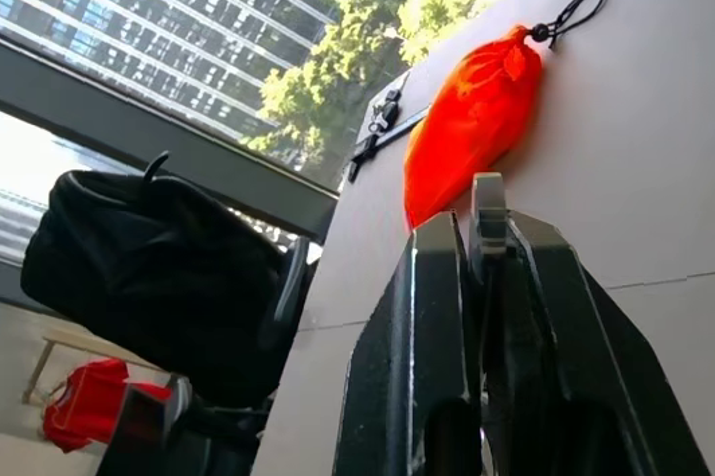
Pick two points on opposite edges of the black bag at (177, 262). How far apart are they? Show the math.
True size ≈ 30.3 cm
Edge pixels: (128, 349), (214, 200)
Size in pixels = sqrt((214 - 128)^2 + (349 - 200)^2) = 172 px
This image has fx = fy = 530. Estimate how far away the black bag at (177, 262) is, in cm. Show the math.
Depth = focal length * true size / size in pixels = 530 * 30.3 / 172 = 93.4 cm
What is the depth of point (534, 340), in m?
0.06
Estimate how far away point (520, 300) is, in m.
0.07
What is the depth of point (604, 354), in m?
0.06
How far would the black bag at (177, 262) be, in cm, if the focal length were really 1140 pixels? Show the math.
Depth = focal length * true size / size in pixels = 1140 * 30.3 / 172 = 200.8 cm
